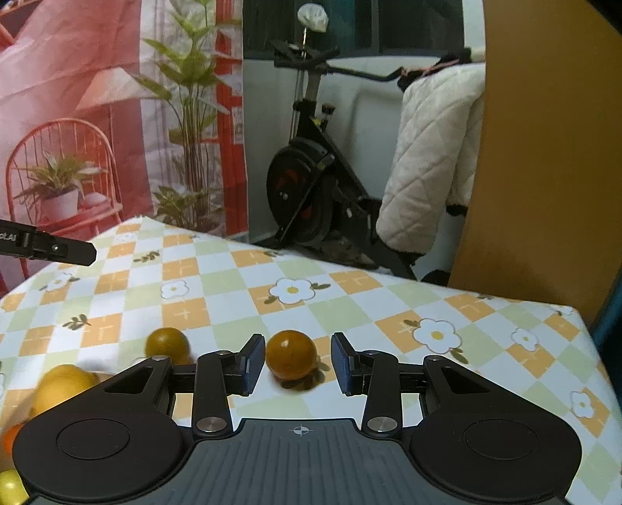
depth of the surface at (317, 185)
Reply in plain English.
The depth of the surface at (317, 185) is 115 centimeters.
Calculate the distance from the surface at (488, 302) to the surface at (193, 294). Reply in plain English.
distance from the surface at (488, 302) to the surface at (193, 294) is roughly 40 centimeters
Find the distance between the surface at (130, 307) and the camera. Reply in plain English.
From where the picture was taken, the surface at (130, 307) is about 32 centimeters away.
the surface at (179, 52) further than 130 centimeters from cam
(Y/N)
N
